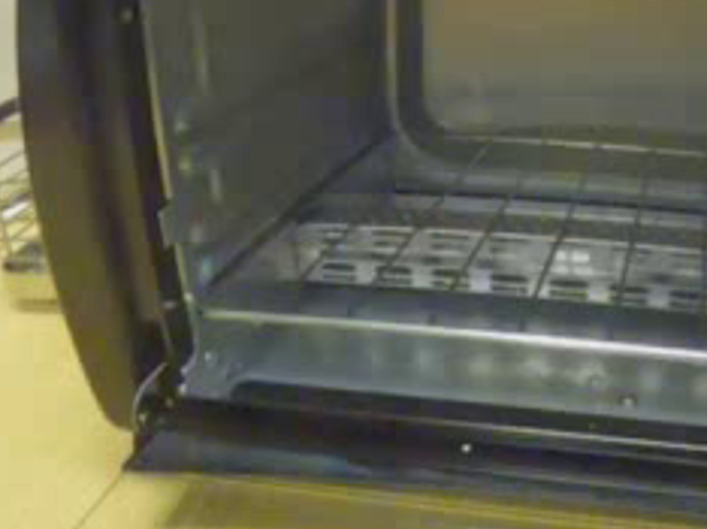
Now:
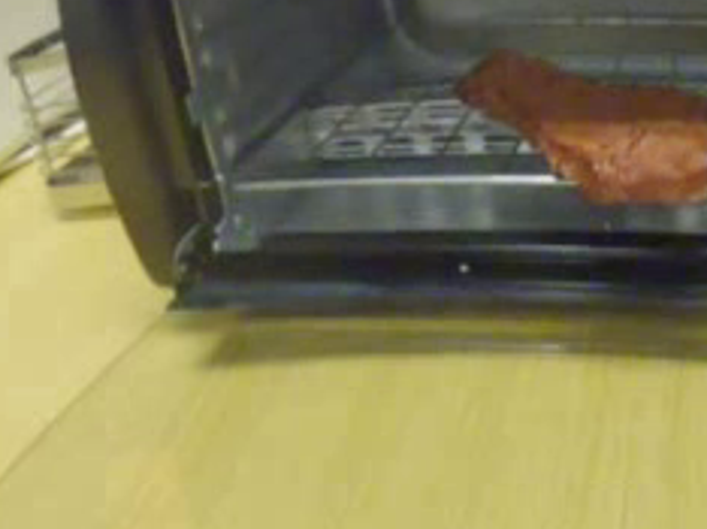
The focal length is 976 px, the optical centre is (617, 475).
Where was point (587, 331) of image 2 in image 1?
[597, 526]
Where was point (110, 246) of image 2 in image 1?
[62, 352]
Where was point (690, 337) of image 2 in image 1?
out of view
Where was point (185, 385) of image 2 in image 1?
out of view
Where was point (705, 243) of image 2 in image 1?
out of view
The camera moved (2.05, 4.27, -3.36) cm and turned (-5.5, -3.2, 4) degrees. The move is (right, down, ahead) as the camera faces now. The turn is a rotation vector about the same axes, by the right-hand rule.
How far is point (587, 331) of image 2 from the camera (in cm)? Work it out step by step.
Match in image 1: (597, 526)
Lens distortion: too large to triangulate
Depth by eye ≈ 32.5 cm
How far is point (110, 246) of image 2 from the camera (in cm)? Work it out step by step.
Match in image 1: (62, 352)
Lens distortion: too large to triangulate
Depth by eye ≈ 39.3 cm
